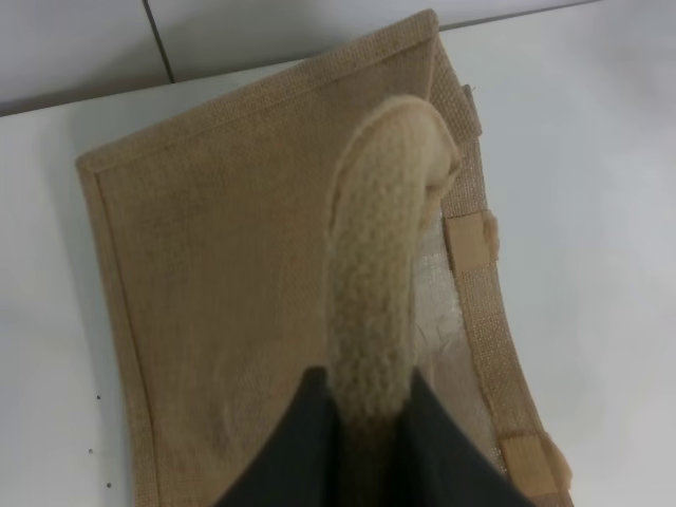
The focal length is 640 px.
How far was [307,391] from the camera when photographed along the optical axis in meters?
0.11

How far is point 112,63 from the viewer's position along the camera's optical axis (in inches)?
17.88

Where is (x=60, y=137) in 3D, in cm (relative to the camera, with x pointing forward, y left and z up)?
(44.0, 19.3, 8.1)

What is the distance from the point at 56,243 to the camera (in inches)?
16.83

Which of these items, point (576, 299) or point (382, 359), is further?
point (576, 299)

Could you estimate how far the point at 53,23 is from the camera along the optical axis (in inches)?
16.20

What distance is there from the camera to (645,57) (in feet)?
1.43

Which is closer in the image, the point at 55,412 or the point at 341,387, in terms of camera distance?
the point at 341,387

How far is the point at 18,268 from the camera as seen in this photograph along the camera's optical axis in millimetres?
423

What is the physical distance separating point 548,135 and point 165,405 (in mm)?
297

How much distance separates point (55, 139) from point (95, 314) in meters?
0.12

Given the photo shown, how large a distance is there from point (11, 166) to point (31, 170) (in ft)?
0.05

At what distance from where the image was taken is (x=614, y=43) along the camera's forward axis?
434mm

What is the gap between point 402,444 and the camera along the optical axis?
9.6cm

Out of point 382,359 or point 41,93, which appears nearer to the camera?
point 382,359

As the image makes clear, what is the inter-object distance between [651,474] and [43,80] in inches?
18.65

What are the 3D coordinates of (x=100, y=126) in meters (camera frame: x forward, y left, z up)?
(0.442, 0.166, 0.090)

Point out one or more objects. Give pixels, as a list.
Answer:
- bag (233,275)
- handle (386,265)
